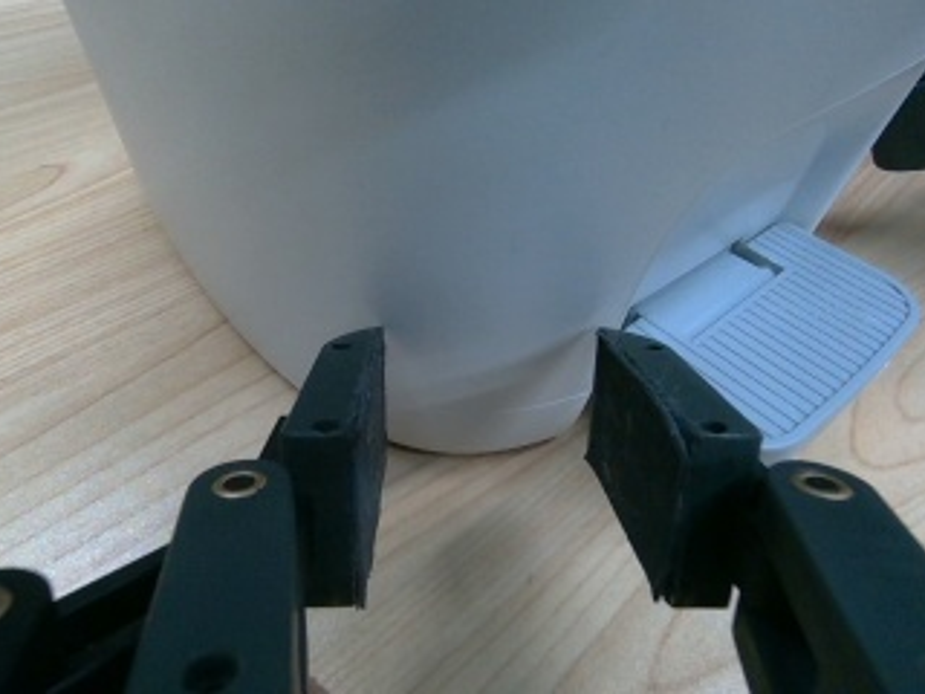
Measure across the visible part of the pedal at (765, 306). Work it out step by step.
True span ≈ 5.1 cm
Endpoints: (712, 259), (856, 388)
Span in the image = √((856 − 712)² + (388 − 259)²) = 193 px
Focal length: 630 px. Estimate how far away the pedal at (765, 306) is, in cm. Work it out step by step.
Distance from the camera = focal length × true span / span in the image = 630 × 5.1 / 193 = 16.6 cm
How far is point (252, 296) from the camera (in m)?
0.159
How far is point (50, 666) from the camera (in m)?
0.056
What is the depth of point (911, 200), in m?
0.304
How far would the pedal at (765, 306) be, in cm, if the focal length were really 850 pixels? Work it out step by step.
Distance from the camera = focal length × true span / span in the image = 850 × 5.1 / 193 = 22.5 cm
